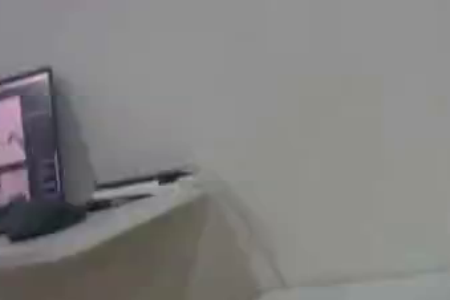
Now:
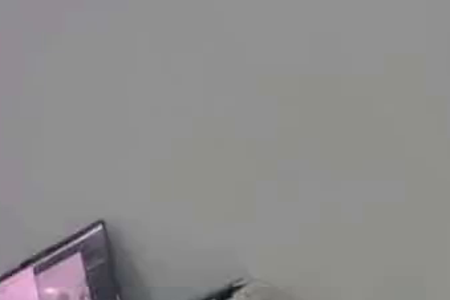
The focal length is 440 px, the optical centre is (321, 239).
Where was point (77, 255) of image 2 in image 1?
[15, 99]
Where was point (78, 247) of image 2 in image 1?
[18, 91]
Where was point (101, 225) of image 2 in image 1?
[48, 73]
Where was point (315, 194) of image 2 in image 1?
[282, 98]
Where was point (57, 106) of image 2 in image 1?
out of view
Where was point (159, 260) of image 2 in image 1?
[107, 127]
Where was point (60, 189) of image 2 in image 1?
[5, 20]
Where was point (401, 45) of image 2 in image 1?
out of view
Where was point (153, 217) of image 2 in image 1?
[108, 79]
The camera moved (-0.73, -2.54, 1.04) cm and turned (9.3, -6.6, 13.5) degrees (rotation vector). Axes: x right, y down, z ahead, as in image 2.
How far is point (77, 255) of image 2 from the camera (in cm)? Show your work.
Match in image 1: (15, 99)
Lens distortion: small
Without the rotation = (15, 99) rotated by (-9.3, 6.6, -13.5) degrees = (77, 242)
Disparity in y = 242 − 255 = -13 px
Pixels from centre = 242 − 239 = 3 px
Depth = (focal length × move down − pixels from centre × move ahead) ÷ disparity = (440 × (-2.54) − 3 × 1.04) ÷ (-13) = (-1117.6 − 3.12) ÷ (-13) = -1120.72 ÷ (-13) = 86.2 cm
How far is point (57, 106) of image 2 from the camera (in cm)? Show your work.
Match in image 1: out of view, so can't triangulate
Depth by eye ≈ 85.5 cm
